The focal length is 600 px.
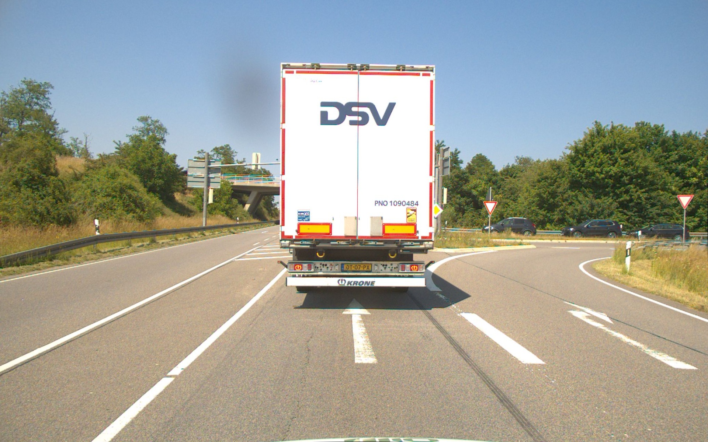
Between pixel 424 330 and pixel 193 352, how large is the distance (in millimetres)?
3203

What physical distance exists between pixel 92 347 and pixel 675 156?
59.6m

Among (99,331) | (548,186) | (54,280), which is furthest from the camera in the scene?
(548,186)

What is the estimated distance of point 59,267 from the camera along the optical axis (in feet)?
57.3

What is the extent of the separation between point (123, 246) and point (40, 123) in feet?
203

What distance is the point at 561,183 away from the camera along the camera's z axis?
5746 centimetres

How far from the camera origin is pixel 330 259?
12.9 metres

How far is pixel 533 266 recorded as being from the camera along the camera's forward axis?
2069cm

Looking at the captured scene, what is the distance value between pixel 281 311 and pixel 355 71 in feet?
13.0

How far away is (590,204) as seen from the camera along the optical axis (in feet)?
177

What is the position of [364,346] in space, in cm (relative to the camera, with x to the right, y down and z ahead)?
(6, 148, 714)

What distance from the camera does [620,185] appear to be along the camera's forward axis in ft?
178

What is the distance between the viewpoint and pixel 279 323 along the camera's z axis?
8.71 m

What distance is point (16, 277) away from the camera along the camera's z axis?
14.9 meters

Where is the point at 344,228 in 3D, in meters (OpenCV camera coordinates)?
(-0.26, 0.19, 10.22)

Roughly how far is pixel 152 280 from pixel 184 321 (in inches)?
236

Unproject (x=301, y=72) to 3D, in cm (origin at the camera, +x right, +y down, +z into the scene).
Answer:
(-95, -227, 974)

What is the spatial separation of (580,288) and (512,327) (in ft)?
20.0

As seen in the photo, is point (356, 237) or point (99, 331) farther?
point (356, 237)

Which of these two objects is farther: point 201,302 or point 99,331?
point 201,302

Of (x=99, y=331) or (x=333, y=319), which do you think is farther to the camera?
(x=333, y=319)

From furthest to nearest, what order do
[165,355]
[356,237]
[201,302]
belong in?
[201,302], [356,237], [165,355]

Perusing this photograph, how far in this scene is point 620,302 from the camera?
11604mm
